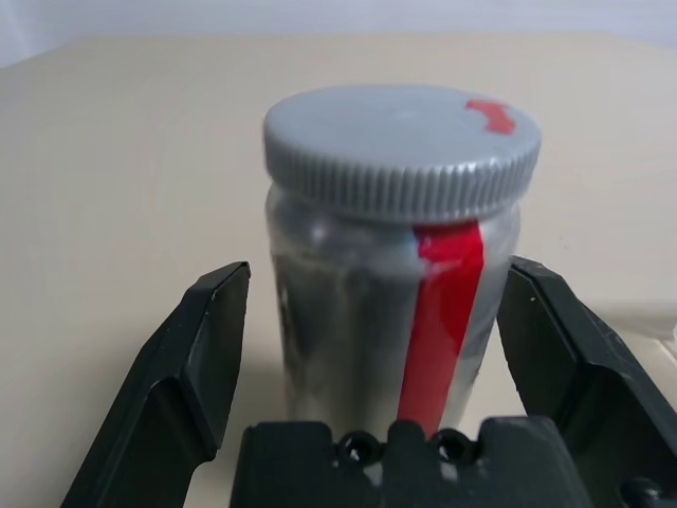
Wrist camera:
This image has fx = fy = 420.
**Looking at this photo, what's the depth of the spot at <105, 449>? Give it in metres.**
0.064 meters.

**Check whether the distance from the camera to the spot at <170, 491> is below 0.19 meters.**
Yep.

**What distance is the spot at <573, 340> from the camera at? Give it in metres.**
The camera is 0.079 meters from the spot at <573, 340>.

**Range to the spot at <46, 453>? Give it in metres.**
It's about 0.149 meters away.

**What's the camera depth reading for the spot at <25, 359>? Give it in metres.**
0.182 meters, roughly.

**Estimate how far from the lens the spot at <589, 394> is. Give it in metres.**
Close to 0.078 meters.

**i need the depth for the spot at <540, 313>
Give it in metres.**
About 0.090 meters.

